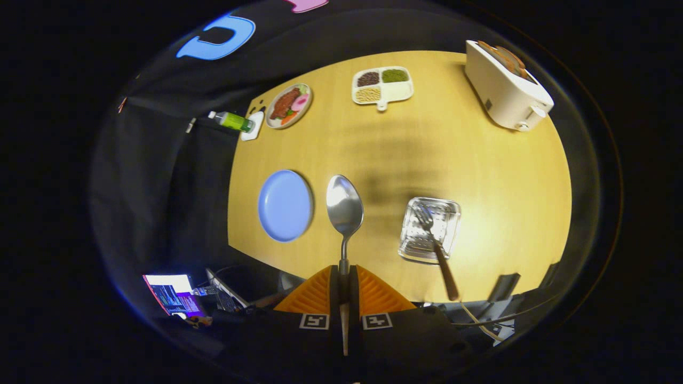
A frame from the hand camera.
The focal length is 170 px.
Question: What's the distance from my viewpoint to the empty blue plate at (x=285, y=205)? Tell me briefly.
Answer: About 0.453 metres.

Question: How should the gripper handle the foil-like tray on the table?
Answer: Gently by the rim, so it doesn't get crushed

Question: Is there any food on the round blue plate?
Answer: No, it's empty.

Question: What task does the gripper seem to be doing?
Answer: Scooping or serving food with a spoon

Question: The empty blue plate at (x=285, y=205) is how far from the spot at (x=450, y=190)? Tell me briefly.
Answer: About 0.395 metres apart.

Question: Which of the spoon at (x=345, y=208) and the spot at (x=364, y=232) is at the greater distance from the camera? Tell me briefly.
Answer: The spot at (x=364, y=232) is more distant.

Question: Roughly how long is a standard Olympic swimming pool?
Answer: 50 metres

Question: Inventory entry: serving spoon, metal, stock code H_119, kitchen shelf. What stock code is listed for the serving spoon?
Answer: The serving spoon's stock code is H_119.

Question: Tell me the distance between the spot at (x=364, y=232) and the spoon at (x=345, y=208). Tell me briefly.
Answer: ~0.210 metres

